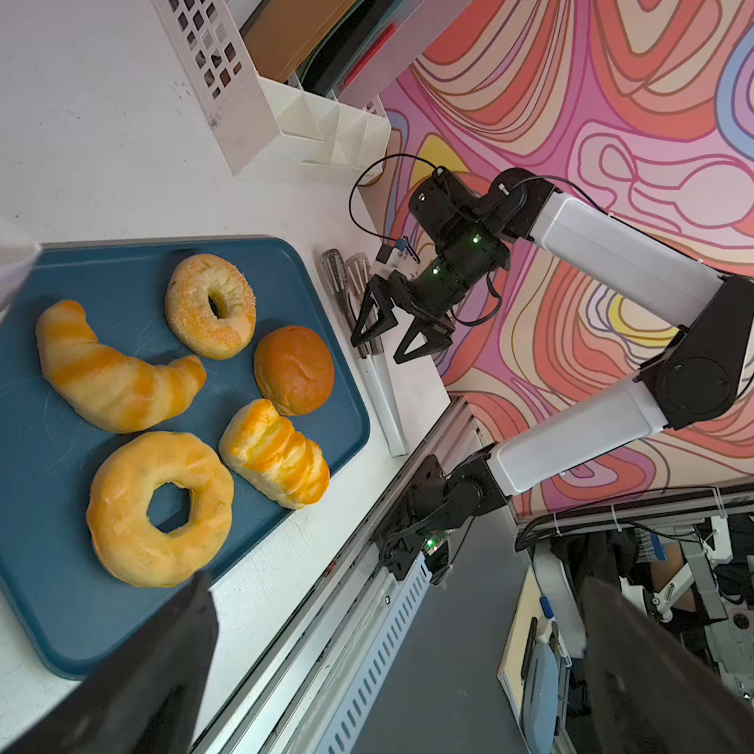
If a fog effect that thickens with distance were added to this image, which of the bun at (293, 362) or the croissant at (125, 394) would stay more clearly visible?

the croissant

If we keep only the pixel columns to the left of the bun's center, is the croissant's center kept?

yes

To nest the bun onto the croissant, which horizontal direction must the bun move as the camera sees it: left or right?

left

